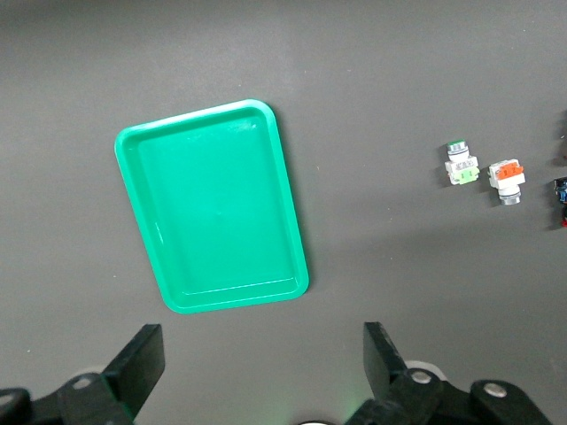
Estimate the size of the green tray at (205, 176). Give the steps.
Real size ≈ 32.9 cm
Opposite edges: (190, 113), (235, 307)
Size in the image = √((235 - 190)² + (307 - 113)²) = 199 px
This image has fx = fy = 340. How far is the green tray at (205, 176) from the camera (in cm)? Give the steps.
Depth = focal length × real size / size in the image = 340 × 32.9 / 199 = 56.2 cm
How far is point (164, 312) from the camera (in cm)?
64.8
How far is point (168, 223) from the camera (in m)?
0.597
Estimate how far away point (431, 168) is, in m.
0.534
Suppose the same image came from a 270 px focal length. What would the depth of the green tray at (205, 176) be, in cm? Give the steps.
Depth = focal length × real size / size in the image = 270 × 32.9 / 199 = 44.6 cm
